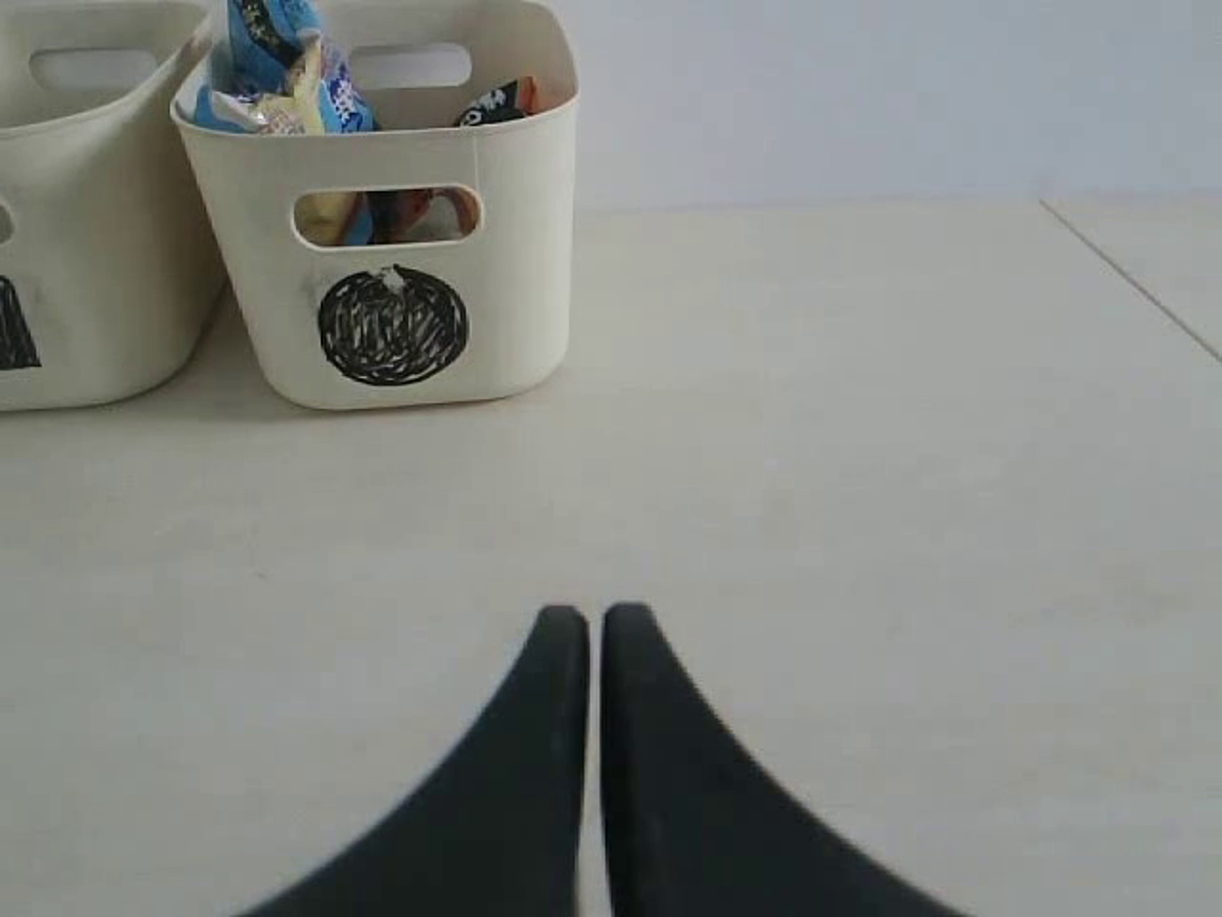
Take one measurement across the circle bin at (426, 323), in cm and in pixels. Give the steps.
Real size: about 15.6 cm
Edge pixels: (211, 217), (571, 188)
Size in pixels = sqrt((571 - 211)^2 + (217 - 188)^2) = 361 px
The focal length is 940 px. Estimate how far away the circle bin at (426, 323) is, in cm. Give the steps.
Distance from the camera = focal length * real size / size in pixels = 940 * 15.6 / 361 = 40.6 cm
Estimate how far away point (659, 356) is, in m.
0.513
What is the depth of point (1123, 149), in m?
0.663
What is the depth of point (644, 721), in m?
0.087
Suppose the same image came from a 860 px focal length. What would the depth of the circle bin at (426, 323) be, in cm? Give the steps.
Distance from the camera = focal length * real size / size in pixels = 860 * 15.6 / 361 = 37.2 cm
